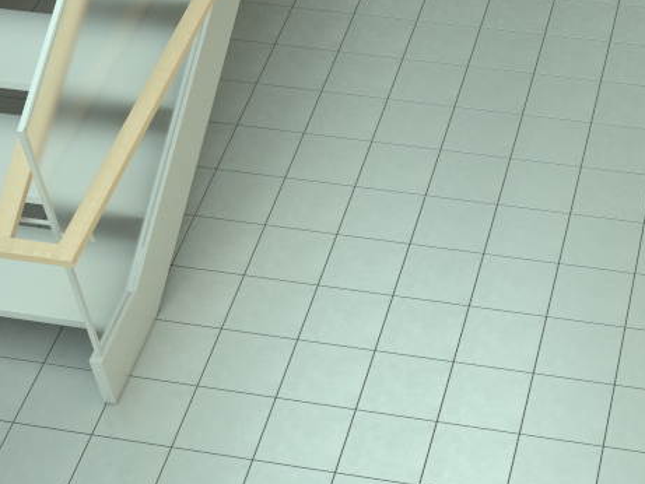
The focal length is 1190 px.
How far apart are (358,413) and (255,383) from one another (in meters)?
0.44

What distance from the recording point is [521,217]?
216 inches

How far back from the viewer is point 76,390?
4906mm

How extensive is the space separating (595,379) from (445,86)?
6.56 feet

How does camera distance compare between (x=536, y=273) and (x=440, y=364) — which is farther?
(x=536, y=273)

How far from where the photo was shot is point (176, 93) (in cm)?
535

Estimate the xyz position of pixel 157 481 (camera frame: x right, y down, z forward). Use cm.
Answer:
(-63, 86, 451)

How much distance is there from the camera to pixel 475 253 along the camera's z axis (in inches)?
210

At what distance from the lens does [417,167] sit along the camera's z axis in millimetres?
5811

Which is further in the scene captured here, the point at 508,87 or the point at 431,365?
the point at 508,87

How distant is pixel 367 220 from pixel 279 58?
50.4 inches

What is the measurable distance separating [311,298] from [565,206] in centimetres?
122

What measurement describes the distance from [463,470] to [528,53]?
104 inches

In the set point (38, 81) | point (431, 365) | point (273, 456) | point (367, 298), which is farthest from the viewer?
point (367, 298)

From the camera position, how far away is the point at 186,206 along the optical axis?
18.8ft

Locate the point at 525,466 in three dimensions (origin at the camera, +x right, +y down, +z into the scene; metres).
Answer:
(0.75, 0.79, 4.42)

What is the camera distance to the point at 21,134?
4.14 m

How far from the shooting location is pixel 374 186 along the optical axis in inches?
226

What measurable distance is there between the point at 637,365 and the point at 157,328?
6.42 feet

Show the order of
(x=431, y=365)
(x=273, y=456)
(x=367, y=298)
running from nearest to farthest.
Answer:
(x=273, y=456) < (x=431, y=365) < (x=367, y=298)

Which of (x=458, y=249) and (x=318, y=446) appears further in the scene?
(x=458, y=249)

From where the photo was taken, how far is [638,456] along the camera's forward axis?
4.41m

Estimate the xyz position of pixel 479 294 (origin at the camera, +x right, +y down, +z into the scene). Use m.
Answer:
(0.65, 0.20, 5.15)
